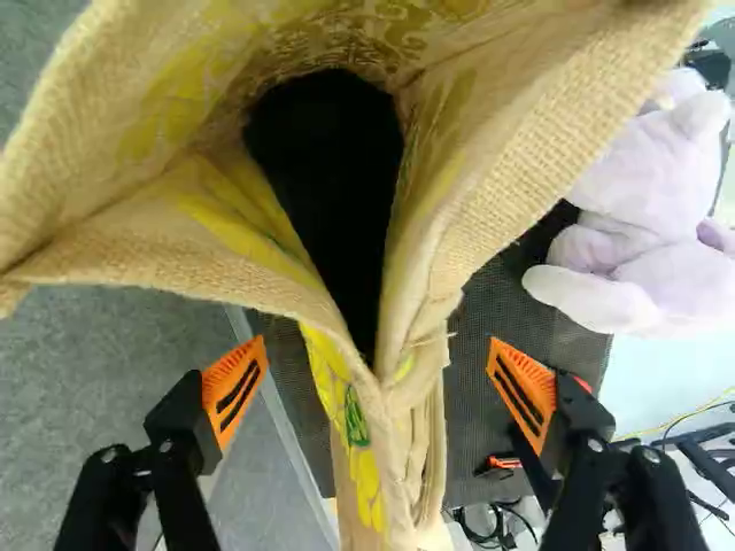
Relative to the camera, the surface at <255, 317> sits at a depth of 44.7cm.
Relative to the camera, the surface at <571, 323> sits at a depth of 48.1cm.
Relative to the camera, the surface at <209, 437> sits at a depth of 11.7cm.
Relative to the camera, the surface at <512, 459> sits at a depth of 60.7cm.
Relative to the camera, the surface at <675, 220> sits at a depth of 26.7cm.
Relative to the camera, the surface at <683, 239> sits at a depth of 27.3cm.
